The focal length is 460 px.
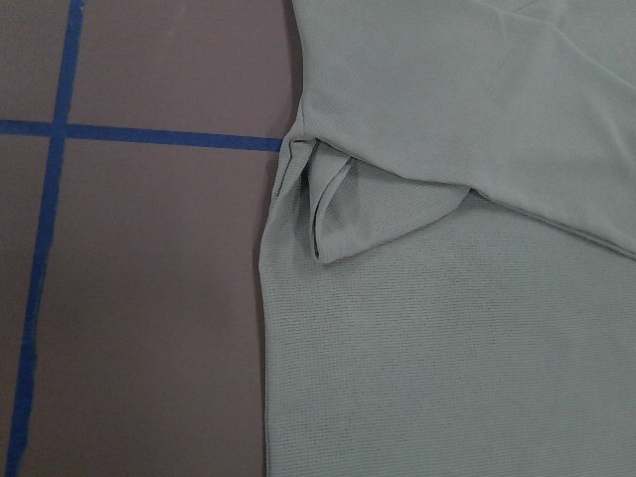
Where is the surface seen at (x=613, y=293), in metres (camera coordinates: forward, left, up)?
(0.342, -0.219, -0.039)

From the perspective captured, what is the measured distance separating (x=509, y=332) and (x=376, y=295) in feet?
0.32

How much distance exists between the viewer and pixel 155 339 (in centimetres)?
28.4

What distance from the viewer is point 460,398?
0.30 meters

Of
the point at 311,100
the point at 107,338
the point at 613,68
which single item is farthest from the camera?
the point at 613,68

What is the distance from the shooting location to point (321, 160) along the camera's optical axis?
32.1 centimetres

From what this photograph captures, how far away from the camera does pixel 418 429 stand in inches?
11.64

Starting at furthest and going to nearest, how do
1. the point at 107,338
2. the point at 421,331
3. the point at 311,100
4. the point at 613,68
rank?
1. the point at 613,68
2. the point at 311,100
3. the point at 421,331
4. the point at 107,338

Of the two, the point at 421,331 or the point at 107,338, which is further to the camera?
the point at 421,331

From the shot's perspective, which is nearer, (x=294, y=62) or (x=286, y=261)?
(x=286, y=261)

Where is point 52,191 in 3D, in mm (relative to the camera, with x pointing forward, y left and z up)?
(293, 169, 32)

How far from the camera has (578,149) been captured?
361 millimetres

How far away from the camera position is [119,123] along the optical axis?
30.9cm

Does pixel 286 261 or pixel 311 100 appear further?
pixel 311 100

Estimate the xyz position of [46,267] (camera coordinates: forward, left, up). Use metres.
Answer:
(0.283, 0.167, -0.016)

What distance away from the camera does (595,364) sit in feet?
1.07

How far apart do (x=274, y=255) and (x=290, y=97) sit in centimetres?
11.8

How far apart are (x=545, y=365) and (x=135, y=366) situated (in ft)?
0.89

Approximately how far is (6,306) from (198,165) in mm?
143

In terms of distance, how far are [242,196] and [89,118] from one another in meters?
0.11

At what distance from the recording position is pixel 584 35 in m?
0.39

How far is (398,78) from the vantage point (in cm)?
35.2

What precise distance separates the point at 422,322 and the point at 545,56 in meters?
0.24
